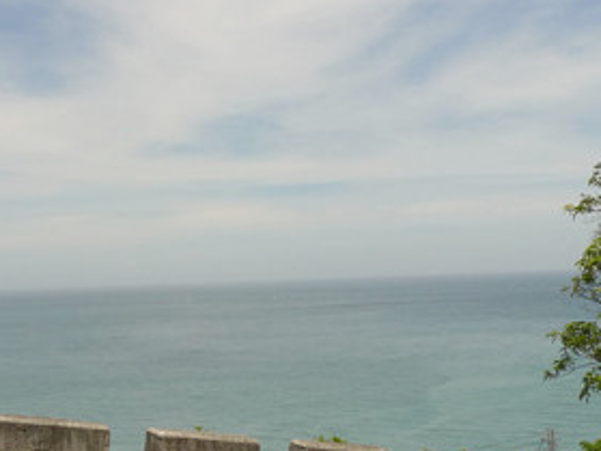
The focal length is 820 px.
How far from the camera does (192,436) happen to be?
6724 mm

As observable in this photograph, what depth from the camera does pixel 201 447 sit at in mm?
6695

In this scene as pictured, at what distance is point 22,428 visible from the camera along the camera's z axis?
20.0ft

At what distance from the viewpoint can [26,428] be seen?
6124mm

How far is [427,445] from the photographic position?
117 feet

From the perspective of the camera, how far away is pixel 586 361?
44.1 feet

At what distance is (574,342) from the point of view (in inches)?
505

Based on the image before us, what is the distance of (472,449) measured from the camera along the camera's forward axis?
3497 centimetres

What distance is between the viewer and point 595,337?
1289 cm
